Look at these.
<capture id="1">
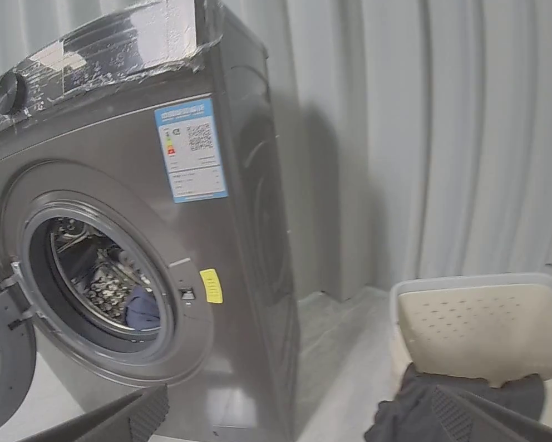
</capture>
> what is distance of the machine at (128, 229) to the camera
38.2 cm.
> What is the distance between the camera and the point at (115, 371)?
51.9 cm.
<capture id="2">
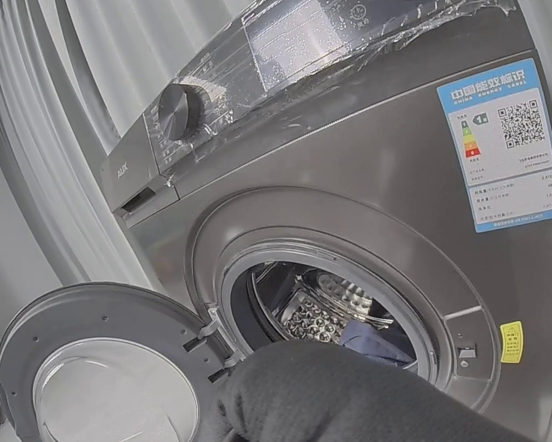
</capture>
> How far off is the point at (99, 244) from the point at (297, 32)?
185.5 cm.
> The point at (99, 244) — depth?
165.0 cm.
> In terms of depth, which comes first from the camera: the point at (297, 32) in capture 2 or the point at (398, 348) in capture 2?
The point at (297, 32) in capture 2.
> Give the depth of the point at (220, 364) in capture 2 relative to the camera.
46.3 cm.
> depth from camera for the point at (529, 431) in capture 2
22.0 cm.
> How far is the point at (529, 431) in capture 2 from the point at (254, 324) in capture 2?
44.6 cm.
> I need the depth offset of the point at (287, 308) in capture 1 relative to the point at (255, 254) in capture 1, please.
25.1 cm.
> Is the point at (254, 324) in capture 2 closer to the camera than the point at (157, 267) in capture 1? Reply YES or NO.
NO.
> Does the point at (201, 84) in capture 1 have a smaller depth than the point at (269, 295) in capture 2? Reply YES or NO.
YES.
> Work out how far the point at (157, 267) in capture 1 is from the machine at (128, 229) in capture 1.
6.8 cm.
